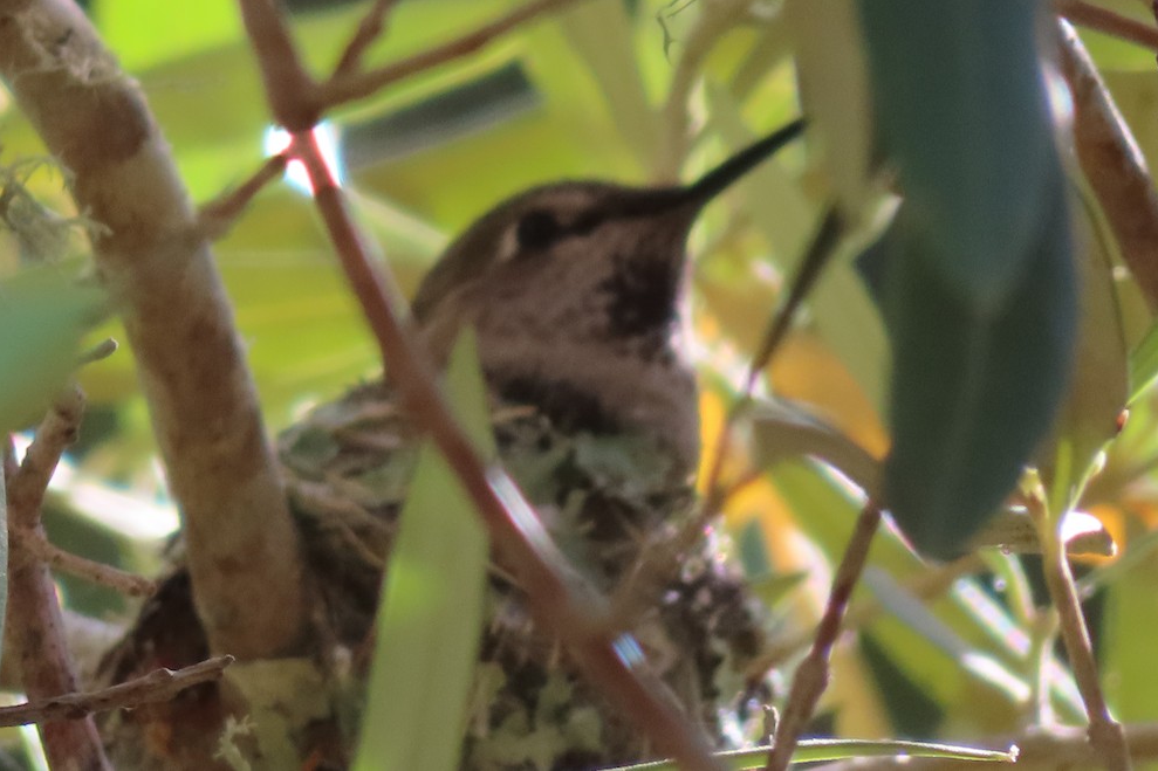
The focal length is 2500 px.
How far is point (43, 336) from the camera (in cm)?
13.4
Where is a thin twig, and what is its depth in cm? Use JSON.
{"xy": [529, 8], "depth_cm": 15.3}
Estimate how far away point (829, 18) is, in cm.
14.2
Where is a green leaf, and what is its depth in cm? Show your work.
Location: (972, 379)
Edge pixels: (930, 553), (1056, 183)
Size in pixels = √((1056 − 930)² + (553 − 183)²) = 391 px
True size ≈ 2.3 cm
Depth = focal length × true size ÷ size in pixels = 2500 × 2.3 ÷ 391 = 14.7 cm
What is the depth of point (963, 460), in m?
0.15
